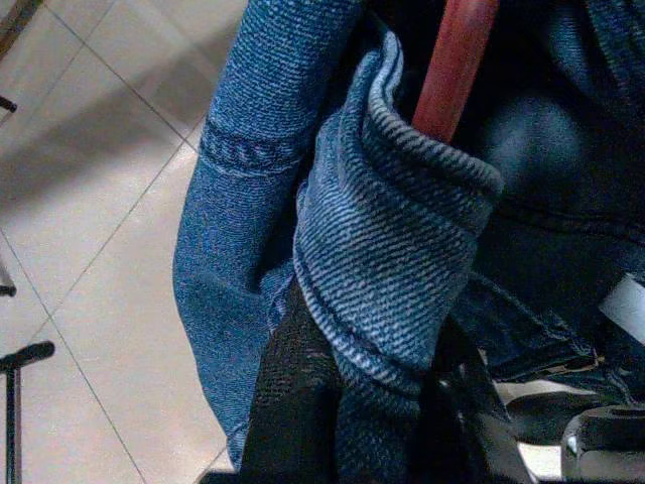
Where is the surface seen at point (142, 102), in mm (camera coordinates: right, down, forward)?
(-452, -345, 1011)

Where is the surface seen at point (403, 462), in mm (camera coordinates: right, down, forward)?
(11, 32, 59)

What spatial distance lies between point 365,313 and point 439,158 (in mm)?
23

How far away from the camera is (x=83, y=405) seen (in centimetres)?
89.5

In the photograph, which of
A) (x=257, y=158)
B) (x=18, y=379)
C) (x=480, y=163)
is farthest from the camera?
(x=18, y=379)

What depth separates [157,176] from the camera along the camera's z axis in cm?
95.2

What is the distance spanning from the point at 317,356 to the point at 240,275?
0.194 ft

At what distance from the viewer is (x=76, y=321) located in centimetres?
95.1

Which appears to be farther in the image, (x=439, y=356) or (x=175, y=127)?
(x=175, y=127)

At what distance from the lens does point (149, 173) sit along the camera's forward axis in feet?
3.155

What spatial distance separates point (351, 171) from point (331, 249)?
12 millimetres

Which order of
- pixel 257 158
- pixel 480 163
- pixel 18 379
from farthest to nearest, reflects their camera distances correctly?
pixel 18 379 > pixel 257 158 > pixel 480 163

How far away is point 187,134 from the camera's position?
3.111 feet

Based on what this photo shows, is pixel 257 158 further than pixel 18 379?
No

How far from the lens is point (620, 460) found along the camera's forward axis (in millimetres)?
343

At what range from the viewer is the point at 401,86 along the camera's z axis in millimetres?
65

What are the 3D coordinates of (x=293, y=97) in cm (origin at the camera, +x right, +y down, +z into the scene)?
(-0.6, -2.7, 7.6)

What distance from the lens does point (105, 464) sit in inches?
33.37

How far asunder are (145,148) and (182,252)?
973 mm

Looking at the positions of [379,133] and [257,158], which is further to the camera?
[257,158]

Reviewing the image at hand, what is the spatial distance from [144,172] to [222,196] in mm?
973

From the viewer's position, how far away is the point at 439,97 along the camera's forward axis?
6.1 cm

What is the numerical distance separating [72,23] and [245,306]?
4.620 ft
